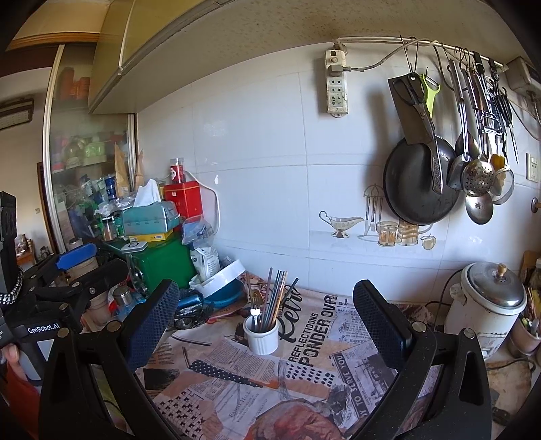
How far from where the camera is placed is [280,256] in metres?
0.71

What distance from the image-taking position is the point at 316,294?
652mm

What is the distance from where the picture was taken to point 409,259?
510 mm

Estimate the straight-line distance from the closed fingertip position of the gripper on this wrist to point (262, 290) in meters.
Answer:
0.65

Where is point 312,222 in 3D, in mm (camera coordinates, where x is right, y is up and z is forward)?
(145, 2, 627)

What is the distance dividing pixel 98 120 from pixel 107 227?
0.56 metres

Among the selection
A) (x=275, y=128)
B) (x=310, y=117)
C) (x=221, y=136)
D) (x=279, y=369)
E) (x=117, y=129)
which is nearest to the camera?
(x=279, y=369)

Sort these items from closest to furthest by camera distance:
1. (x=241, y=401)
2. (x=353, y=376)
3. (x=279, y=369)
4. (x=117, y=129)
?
(x=241, y=401) < (x=353, y=376) < (x=279, y=369) < (x=117, y=129)

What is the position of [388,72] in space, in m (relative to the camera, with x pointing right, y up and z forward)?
(0.339, 0.413, 0.382)

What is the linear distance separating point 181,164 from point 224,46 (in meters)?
0.47

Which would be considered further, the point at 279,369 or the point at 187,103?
the point at 187,103

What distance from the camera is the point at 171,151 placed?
0.82 m

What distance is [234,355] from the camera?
49.1 centimetres

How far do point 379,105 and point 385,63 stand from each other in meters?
0.14

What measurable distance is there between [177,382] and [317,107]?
2.735 feet

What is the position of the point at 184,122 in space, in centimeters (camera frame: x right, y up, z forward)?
(-33.0, 41.6, 74.0)

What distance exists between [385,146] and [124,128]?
1191mm

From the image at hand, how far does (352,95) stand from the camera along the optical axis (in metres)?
0.46

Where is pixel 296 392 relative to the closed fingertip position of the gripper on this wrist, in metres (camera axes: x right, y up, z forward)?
(0.071, -0.354, 0.233)

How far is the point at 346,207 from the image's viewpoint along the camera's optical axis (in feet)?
1.85

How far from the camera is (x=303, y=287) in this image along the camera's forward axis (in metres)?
0.71

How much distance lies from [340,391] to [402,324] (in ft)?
1.50

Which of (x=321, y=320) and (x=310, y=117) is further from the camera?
(x=321, y=320)

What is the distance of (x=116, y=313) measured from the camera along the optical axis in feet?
1.68

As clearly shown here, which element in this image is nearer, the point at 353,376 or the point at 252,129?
the point at 353,376

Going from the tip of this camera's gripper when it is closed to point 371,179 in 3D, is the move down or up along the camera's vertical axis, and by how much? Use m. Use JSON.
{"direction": "up", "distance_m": 0.157}

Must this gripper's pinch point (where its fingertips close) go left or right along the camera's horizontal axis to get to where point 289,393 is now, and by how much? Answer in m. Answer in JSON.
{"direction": "right", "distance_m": 0.057}
